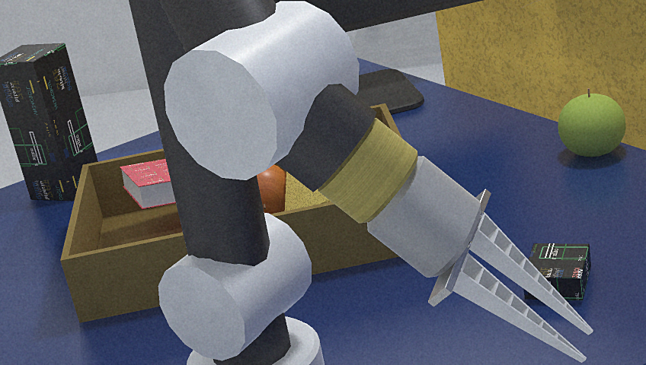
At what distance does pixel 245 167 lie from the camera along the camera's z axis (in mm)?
741

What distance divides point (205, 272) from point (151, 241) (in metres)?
0.250

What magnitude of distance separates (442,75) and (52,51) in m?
2.734

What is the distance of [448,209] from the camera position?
763mm

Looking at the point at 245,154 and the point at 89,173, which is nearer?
the point at 245,154

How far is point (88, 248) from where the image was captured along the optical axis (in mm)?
1278

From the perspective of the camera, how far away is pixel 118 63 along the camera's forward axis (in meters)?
4.497

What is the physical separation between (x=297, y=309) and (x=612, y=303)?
0.306 meters

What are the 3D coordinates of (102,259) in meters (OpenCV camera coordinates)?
(-0.225, 0.079, 1.158)

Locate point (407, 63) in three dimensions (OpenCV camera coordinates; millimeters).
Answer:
(213, -301, 2864)

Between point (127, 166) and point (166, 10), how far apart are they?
1.883 feet

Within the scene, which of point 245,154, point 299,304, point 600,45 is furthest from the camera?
point 600,45

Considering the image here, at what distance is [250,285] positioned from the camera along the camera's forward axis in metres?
0.931

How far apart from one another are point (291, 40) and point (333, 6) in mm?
854

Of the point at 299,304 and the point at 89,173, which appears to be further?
the point at 89,173

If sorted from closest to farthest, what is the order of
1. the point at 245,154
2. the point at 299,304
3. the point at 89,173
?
the point at 245,154
the point at 299,304
the point at 89,173

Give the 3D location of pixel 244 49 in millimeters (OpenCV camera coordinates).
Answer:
(-49, -84, 717)

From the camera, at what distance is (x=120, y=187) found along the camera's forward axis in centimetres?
140.0

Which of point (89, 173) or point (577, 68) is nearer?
point (89, 173)

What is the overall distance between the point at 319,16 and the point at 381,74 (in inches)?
36.91

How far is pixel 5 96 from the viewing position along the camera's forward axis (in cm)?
145.3

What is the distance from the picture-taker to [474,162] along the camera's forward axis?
1378 mm

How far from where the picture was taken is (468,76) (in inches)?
74.25
